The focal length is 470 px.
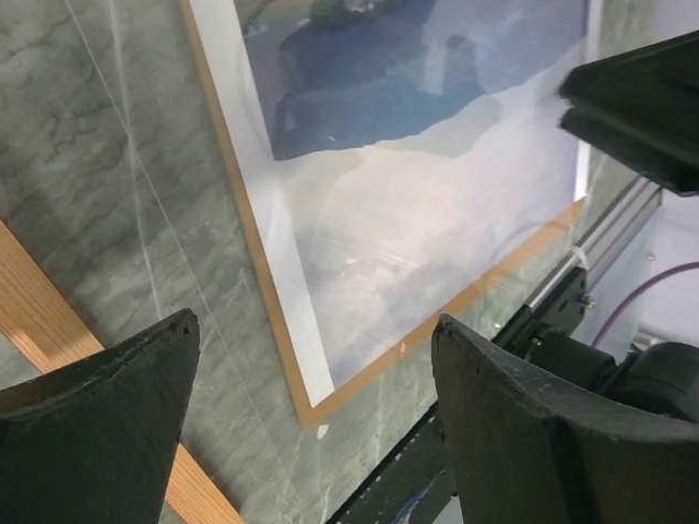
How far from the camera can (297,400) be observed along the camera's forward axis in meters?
0.250

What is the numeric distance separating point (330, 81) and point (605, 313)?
18.88 inches

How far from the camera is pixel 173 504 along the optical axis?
213 mm

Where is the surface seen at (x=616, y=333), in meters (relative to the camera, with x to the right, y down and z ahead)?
(0.335, 0.090, 0.599)

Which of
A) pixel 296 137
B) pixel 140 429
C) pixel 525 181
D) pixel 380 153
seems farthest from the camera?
pixel 525 181

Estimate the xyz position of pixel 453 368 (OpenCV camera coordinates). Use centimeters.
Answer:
(2.7, 2.7, 12.2)

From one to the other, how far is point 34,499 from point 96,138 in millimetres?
118

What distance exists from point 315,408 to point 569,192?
276mm

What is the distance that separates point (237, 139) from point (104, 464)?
0.130 m

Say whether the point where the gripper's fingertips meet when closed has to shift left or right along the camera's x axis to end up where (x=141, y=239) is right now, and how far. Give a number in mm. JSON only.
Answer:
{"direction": "left", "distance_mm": 65}

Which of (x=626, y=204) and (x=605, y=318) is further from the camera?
(x=605, y=318)

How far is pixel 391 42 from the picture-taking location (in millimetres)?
219

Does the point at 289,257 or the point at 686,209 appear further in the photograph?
the point at 686,209

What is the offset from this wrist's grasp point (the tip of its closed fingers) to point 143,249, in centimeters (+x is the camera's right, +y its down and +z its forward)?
(-6.5, -2.3, 2.3)

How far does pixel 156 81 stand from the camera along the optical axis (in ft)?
0.515

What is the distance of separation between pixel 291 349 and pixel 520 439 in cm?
16.7

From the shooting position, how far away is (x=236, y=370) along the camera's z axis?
217mm

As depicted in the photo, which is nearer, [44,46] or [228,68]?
[44,46]

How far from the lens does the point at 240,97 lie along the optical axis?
17.9cm

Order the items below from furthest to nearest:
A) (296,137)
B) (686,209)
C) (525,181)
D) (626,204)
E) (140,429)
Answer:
(686,209) → (626,204) → (525,181) → (296,137) → (140,429)

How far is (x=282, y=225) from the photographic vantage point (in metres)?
0.210

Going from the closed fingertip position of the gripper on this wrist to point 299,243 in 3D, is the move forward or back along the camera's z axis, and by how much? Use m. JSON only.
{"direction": "forward", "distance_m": 0.070}

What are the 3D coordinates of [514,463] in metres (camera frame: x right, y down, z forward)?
(0.029, 0.035, 0.082)

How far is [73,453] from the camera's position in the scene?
0.076 meters

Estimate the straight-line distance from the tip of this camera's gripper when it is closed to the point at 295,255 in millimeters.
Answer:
76

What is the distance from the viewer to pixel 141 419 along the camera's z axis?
0.103 meters

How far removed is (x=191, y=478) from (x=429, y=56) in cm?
23.4
